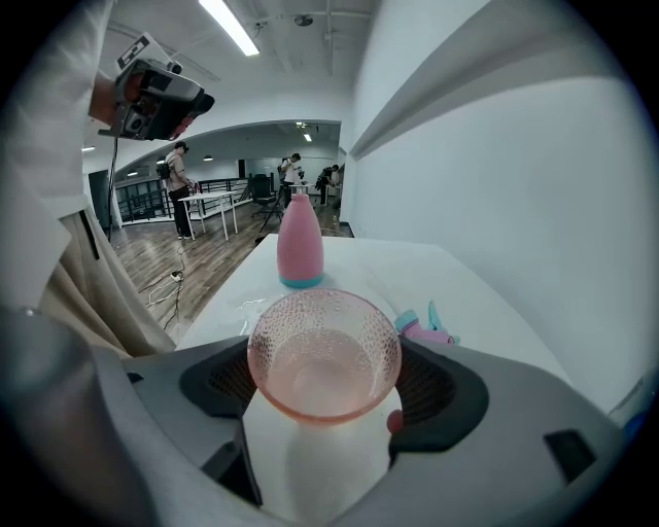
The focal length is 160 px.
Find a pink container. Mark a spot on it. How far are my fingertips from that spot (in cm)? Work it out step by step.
Where the fingertips would meet: pixel (317, 335), depth ≈ 10.7 cm
Pink container: pixel (301, 244), depth ≈ 23.9 cm
Ahead = object depth - fingertip depth = 23.9 - 10.7 = 13.2 cm
Right of the fingertips ≈ -3.3 cm
Down from the fingertips ≈ -8.0 cm
Total distance = √(ahead² + right² + down²) = √(13.2² + (-3.3)² + (-8.0)²) = 15.8 cm
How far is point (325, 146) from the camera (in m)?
4.573
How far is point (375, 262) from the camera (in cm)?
36.9
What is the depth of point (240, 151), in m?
4.312
